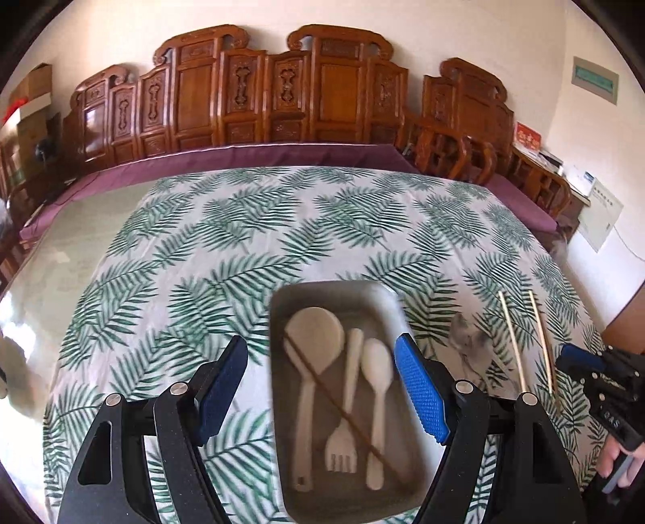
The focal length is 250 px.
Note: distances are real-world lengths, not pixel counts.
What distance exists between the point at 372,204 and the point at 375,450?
1.337 feet

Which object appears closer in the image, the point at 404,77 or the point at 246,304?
the point at 246,304

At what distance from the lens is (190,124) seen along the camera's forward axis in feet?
3.058

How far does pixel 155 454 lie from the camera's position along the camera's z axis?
143 millimetres

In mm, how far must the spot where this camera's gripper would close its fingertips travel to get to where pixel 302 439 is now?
100

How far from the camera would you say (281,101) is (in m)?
0.947

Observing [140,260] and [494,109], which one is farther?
[494,109]

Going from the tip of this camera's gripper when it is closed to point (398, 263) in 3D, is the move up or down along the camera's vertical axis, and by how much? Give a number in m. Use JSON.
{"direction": "up", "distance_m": 0.050}

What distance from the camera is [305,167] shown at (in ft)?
1.814

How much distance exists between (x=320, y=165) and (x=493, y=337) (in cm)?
80.2

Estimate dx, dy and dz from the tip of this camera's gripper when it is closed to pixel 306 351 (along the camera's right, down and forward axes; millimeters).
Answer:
(-14, 35, 87)

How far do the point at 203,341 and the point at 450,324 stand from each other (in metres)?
0.290

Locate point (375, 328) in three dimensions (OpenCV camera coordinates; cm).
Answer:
(5.7, 5.8, 25.6)

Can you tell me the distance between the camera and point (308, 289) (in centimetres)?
23.6

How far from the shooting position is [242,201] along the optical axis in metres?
0.431

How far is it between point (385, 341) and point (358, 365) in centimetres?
4.0

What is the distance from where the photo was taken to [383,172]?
58.1 cm

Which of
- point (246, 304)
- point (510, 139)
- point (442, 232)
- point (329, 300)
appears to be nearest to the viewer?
point (329, 300)

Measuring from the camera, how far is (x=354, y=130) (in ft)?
3.477

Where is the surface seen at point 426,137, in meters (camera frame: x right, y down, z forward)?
(0.428, -0.562, 0.842)

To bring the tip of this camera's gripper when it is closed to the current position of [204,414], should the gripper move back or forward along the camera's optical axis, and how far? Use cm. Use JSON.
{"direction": "back", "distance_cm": 6.4}

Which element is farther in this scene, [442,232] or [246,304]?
[442,232]

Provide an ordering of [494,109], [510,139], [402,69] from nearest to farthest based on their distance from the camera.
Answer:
[402,69], [494,109], [510,139]

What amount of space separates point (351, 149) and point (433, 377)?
1.087 m

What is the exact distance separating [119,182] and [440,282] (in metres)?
1.217

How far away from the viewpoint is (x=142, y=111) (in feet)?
2.697

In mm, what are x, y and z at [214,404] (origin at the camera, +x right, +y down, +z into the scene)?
(-39, 47, 75)
